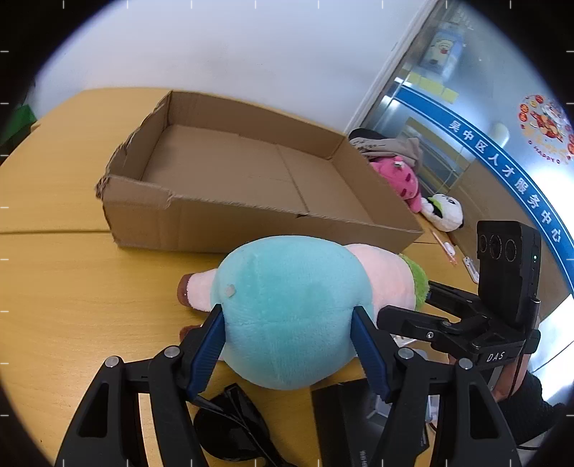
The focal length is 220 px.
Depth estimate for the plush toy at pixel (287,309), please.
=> 10.3 cm
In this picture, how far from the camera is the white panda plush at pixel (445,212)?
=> 55.7 cm
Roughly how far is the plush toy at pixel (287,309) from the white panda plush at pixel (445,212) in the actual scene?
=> 69.1 cm
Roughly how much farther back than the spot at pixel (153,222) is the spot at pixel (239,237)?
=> 4.4 cm
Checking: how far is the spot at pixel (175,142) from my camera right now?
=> 31.7 cm
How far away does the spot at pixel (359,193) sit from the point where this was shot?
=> 42.8 cm
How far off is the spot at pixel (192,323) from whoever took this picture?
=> 16.9 cm
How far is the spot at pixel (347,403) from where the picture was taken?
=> 12.9 cm
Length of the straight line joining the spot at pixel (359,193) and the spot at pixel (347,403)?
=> 39.1 cm
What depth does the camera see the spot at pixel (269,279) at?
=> 10.6 cm
